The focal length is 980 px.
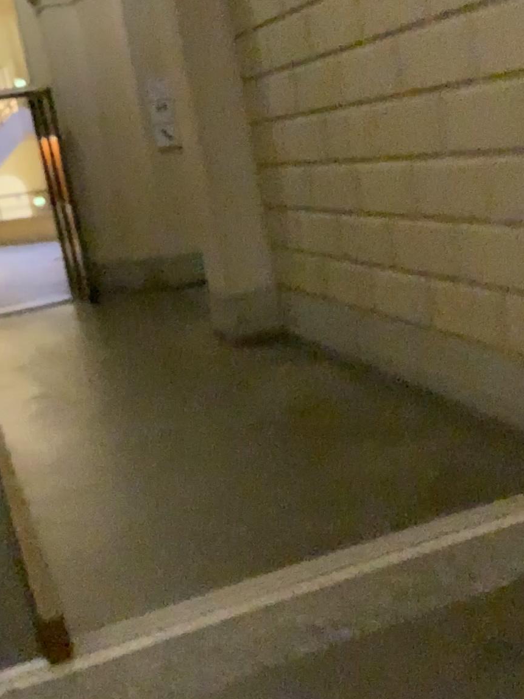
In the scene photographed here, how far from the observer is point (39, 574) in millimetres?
2822

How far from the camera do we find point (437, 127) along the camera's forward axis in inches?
167

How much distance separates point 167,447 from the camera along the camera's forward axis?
4.78 meters

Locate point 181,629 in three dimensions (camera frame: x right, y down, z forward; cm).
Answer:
(-18, 64, 223)

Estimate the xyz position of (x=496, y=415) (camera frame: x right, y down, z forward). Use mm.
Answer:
(1036, 291, 4319)

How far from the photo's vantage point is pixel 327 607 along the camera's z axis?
2190mm

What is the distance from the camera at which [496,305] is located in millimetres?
4154

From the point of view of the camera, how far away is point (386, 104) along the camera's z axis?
4648 mm

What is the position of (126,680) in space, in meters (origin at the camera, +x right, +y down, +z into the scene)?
(-0.28, 0.69, 2.04)

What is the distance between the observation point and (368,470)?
406 cm

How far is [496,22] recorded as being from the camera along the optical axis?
3626 mm

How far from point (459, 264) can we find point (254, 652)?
268 centimetres

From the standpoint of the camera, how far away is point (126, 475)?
4.48m
